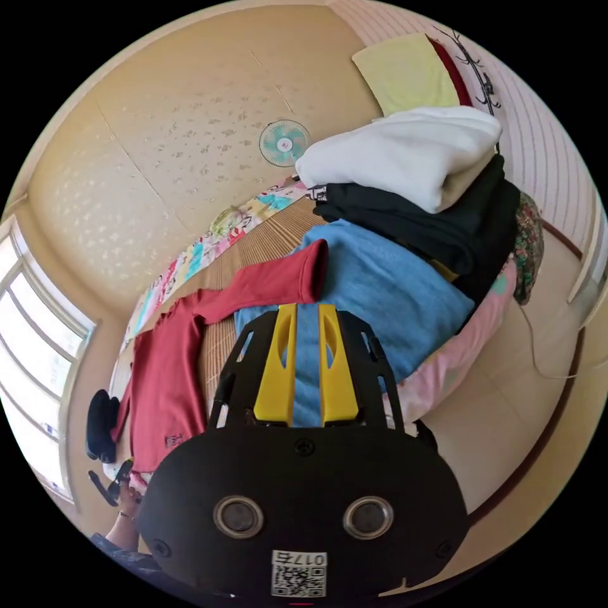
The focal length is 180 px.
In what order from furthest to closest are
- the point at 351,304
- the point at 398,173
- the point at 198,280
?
the point at 198,280, the point at 351,304, the point at 398,173

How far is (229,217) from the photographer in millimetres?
1256

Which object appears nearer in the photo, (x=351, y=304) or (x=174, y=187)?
(x=351, y=304)

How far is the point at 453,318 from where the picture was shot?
0.549 ft

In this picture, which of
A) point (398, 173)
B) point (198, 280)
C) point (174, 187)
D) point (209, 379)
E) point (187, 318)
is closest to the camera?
point (398, 173)

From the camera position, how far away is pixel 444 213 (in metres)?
0.153

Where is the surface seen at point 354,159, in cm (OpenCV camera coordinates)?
(7.8, -22.1, 20.1)

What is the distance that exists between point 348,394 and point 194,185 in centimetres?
198.2

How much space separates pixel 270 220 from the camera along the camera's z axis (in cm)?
89.9

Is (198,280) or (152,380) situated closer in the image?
(152,380)

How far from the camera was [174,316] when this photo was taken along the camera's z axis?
2.388ft

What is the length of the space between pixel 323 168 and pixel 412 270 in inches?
10.11

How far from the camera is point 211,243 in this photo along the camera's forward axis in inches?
49.31

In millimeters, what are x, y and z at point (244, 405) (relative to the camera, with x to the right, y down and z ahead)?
(-23, 38, 61)

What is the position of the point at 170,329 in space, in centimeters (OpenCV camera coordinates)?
(-60.6, 9.4, 67.8)

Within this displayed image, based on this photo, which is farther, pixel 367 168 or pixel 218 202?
pixel 218 202

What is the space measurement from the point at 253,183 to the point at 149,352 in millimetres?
1674

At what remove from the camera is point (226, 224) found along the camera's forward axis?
4.069 ft

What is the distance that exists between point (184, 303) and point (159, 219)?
52.24 inches

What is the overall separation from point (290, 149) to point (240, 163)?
53.5 centimetres

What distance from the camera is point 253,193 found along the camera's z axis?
1.516m

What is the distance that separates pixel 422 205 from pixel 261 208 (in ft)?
4.162

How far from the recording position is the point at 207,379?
42.2 centimetres
